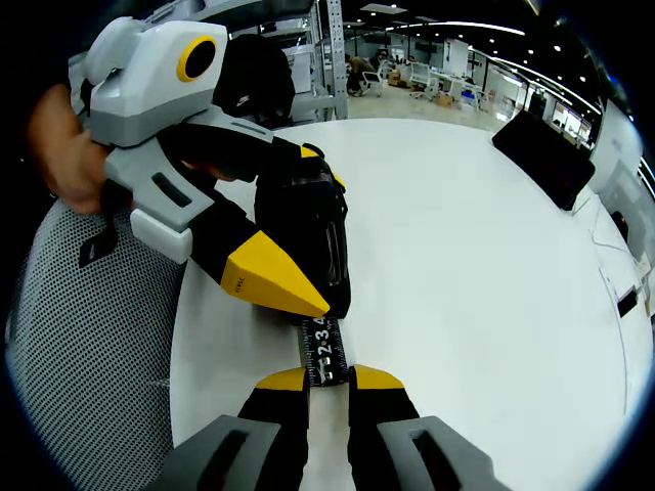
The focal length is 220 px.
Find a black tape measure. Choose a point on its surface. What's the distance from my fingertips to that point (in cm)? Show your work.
Where the fingertips would meet: at (336, 357), depth ≈ 12.5 cm
Black tape measure: at (321, 345), depth ≈ 11.7 cm
Forward = object depth − fingertip depth = 11.7 − 12.5 = -0.8 cm
Right of the fingertips ≈ -0.8 cm
Down from the fingertips ≈ -1.2 cm
Straight-line distance = √(forward² + right² + down²) = √((-0.8)² + (-0.8)² + (-1.2)²) = 1.6 cm
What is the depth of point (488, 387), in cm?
10.6
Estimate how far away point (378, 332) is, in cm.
14.3
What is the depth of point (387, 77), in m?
2.877
